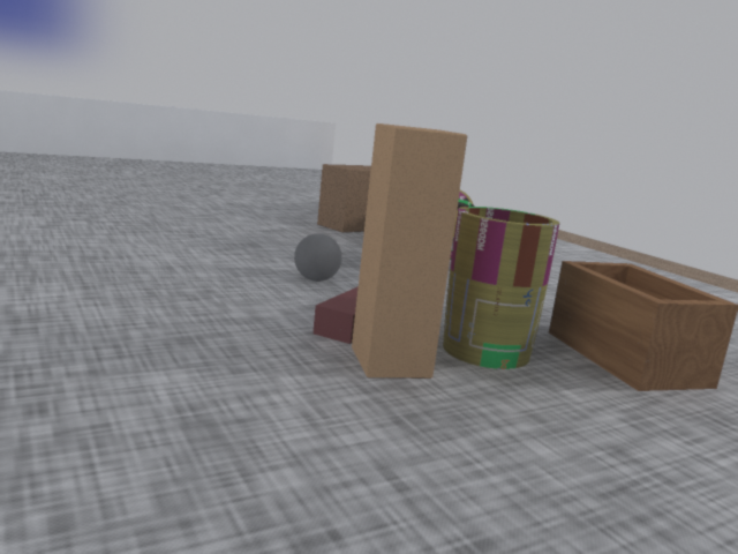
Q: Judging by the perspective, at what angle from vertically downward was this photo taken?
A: ~75 degrees
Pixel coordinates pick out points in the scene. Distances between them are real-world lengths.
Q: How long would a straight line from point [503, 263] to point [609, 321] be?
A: ~8.9 cm
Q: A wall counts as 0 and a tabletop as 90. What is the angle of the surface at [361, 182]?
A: ~0 degrees
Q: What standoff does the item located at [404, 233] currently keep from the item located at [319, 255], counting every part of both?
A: ~13.2 cm
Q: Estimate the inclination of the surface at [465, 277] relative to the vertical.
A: ~1 degree
